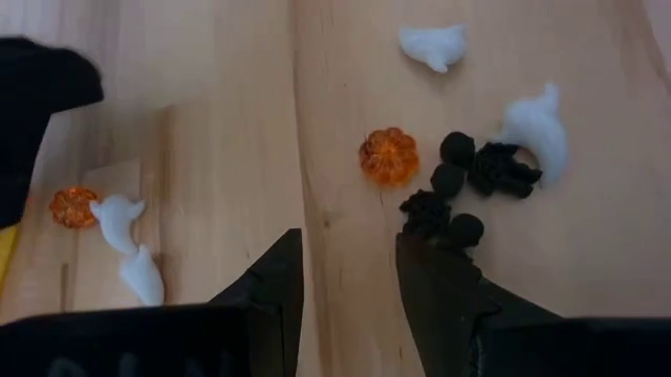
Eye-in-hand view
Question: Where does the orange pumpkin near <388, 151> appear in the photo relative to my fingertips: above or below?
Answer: Above.

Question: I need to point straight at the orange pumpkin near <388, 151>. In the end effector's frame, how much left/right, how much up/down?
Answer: 0.9 cm right, 2.5 cm up.

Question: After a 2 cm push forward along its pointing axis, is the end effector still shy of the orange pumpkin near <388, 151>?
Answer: Yes.

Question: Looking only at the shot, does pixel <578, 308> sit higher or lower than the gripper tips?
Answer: Lower.

